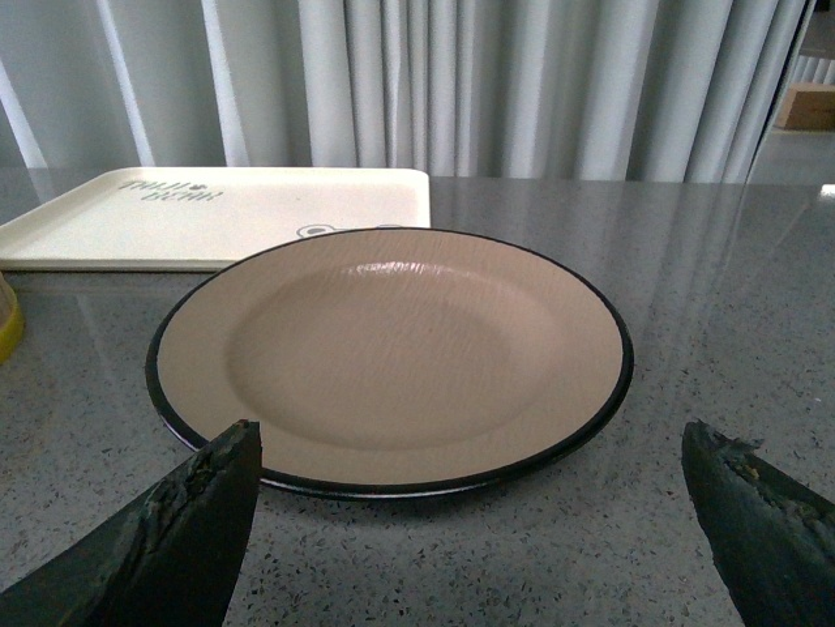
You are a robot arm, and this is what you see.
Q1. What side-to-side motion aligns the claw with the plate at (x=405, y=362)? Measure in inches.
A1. Left: 0.6 inches

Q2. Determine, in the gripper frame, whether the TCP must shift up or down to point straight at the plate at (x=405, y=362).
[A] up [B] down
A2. [B]

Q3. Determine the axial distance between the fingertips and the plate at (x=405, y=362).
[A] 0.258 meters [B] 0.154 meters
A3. [B]

